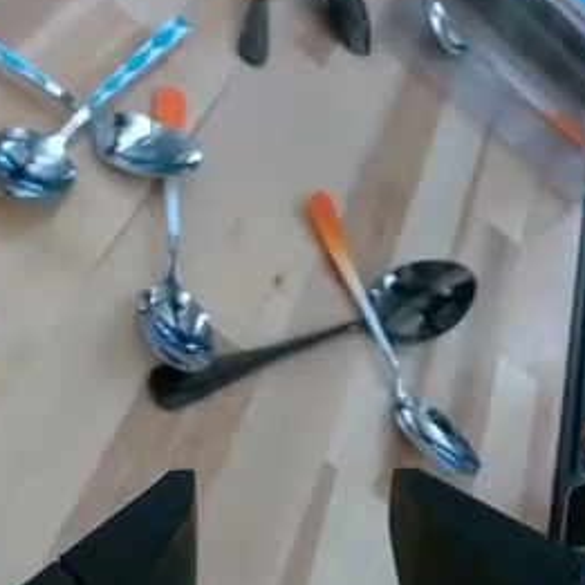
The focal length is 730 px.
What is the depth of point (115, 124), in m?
0.34
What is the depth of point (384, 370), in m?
0.38
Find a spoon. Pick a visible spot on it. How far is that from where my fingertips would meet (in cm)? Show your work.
Where the fingertips would meet: pixel (296, 504), depth: about 11.0 cm
Spoon: pixel (429, 426), depth: about 36.7 cm
Forward = object depth - fingertip depth = 36.7 - 11.0 = 25.7 cm
Right of the fingertips: about 9.1 cm
Down from the fingertips: about 0.6 cm
Total distance = sqrt(forward^2 + right^2 + down^2) = sqrt(25.7^2 + 9.1^2 + 0.6^2) = 27.3 cm
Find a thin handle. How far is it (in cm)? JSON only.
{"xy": [180, 388], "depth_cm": 31.1}
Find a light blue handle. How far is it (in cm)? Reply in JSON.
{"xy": [173, 30], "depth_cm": 39.7}
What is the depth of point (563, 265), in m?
0.51
